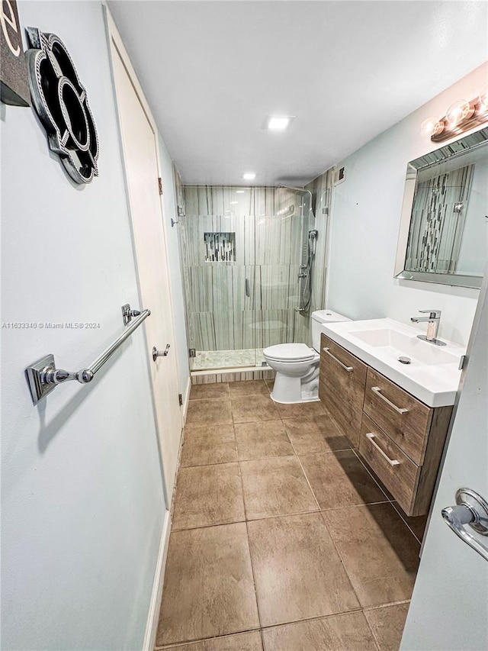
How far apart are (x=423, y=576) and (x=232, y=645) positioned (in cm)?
86

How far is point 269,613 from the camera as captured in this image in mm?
1104

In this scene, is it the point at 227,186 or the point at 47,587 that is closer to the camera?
the point at 47,587

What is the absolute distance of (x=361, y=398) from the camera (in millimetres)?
1430

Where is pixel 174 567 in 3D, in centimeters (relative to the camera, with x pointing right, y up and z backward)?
(-34, -117, -127)

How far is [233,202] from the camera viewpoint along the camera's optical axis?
3232mm

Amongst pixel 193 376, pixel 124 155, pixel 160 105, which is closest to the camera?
pixel 124 155

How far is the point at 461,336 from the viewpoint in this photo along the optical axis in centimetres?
140

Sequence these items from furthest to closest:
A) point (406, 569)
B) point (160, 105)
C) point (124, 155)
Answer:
point (160, 105) → point (406, 569) → point (124, 155)

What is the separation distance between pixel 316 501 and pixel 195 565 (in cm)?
74

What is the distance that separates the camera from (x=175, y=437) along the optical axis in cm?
182

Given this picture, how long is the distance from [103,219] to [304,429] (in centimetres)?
208

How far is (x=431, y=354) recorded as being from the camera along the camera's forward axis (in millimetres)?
1447

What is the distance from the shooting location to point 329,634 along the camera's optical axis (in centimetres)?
104

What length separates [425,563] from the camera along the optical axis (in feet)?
2.12

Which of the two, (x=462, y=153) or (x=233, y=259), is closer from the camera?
(x=462, y=153)

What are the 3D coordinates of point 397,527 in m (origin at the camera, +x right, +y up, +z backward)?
(0.84, -1.10, -1.43)

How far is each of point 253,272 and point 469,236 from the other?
228cm

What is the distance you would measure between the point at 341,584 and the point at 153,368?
1.31 meters

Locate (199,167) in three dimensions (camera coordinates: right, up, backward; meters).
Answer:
(-0.43, 1.53, -2.54)

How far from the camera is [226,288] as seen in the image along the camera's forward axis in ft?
11.1

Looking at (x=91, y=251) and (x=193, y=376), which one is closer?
(x=91, y=251)

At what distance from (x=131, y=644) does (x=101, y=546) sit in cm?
48
